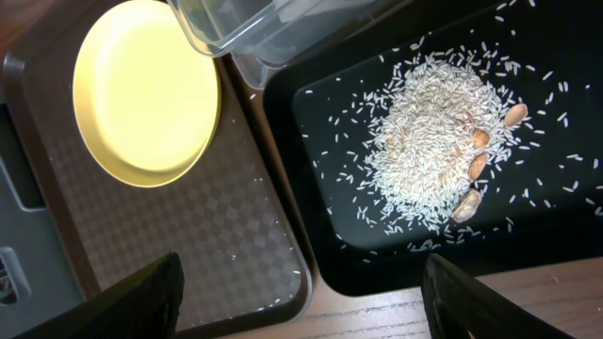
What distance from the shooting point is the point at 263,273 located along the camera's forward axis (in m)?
0.305

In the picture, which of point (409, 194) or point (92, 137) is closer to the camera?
point (409, 194)

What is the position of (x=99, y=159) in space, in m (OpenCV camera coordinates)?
(-0.221, -0.010, 0.337)

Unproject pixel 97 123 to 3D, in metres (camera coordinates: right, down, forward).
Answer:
(-0.227, -0.050, 0.342)

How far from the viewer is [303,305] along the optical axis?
288 millimetres

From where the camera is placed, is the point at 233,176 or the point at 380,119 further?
the point at 233,176

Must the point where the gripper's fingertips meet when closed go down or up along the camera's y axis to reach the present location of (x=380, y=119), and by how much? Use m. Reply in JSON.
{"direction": "up", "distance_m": 0.075}

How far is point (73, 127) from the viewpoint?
365 millimetres

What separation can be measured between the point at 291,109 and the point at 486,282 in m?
0.215

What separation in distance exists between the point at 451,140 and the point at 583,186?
0.301ft

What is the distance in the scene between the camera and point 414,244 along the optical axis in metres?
0.255

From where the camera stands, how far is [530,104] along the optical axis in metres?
0.217

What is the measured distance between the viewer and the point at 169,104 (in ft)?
1.033

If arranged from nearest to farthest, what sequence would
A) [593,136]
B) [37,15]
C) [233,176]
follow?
[593,136], [233,176], [37,15]

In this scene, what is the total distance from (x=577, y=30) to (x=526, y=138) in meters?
0.076

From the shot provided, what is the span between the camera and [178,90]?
1.014 feet

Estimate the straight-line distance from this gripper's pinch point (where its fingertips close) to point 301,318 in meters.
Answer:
0.232

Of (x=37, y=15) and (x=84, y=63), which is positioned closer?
(x=84, y=63)

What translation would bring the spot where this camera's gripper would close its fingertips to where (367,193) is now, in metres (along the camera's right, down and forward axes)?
(0.059, -0.013, 0.168)

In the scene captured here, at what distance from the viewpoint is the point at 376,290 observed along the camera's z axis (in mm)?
241

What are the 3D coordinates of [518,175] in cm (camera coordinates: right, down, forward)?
(16.3, 0.5, 22.5)

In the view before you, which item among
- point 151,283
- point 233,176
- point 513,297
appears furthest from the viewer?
point 233,176

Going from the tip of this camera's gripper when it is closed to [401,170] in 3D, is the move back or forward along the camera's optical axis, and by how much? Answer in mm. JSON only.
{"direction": "forward", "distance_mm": 155}

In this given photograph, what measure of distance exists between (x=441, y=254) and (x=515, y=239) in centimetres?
5.4

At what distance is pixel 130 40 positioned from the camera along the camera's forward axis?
1.042 feet

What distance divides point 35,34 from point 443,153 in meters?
0.466

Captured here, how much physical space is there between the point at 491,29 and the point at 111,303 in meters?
0.271
